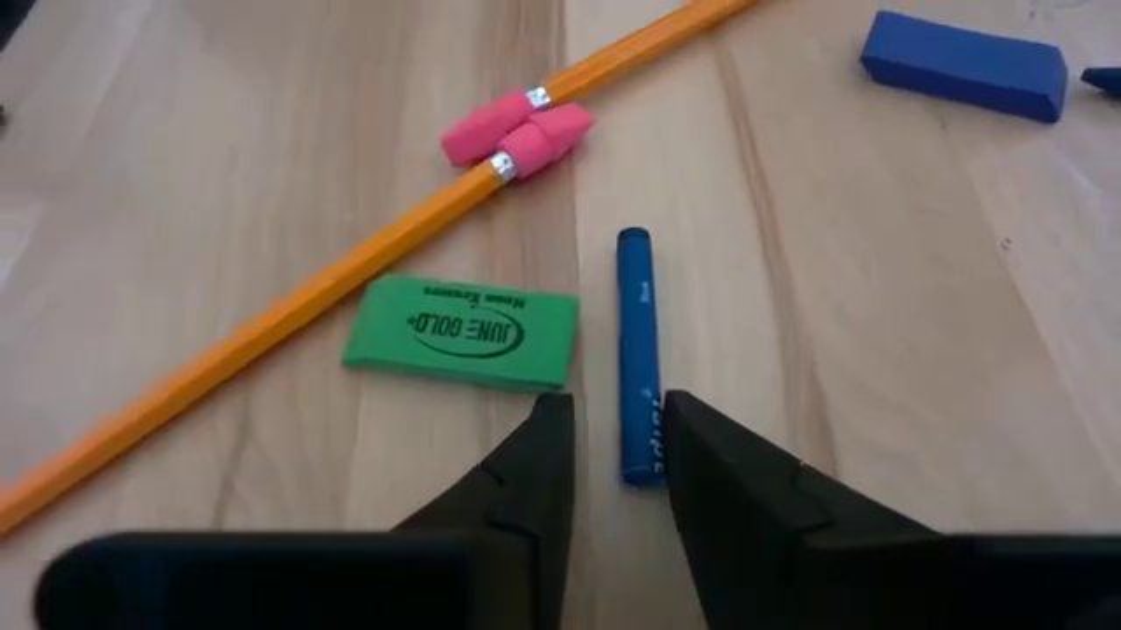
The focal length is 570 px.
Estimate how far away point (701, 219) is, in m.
0.13
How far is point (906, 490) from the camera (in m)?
0.10
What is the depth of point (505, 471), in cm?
7.2
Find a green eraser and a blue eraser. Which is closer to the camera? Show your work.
Green eraser: pixel (459, 329), depth ≈ 10.6 cm
Blue eraser: pixel (964, 65), depth ≈ 13.7 cm
Comparison: 10.6 < 13.7
Closer: green eraser
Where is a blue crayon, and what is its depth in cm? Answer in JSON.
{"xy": [638, 350], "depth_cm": 10.5}
